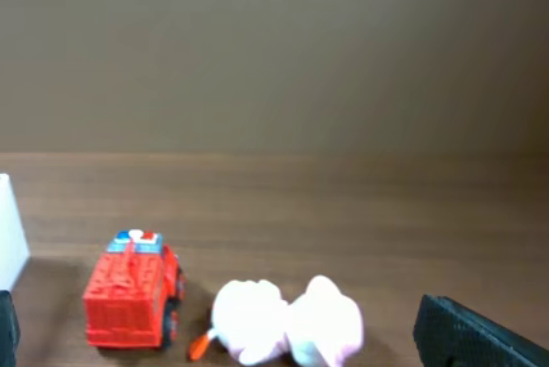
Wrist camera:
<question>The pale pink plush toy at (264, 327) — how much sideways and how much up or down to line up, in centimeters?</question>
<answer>right: 2.4cm, down: 15.5cm</answer>
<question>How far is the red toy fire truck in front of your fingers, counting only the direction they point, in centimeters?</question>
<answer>13.8cm</answer>
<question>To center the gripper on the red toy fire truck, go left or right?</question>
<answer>left</answer>
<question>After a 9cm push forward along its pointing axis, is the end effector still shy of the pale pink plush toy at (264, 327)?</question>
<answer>yes</answer>
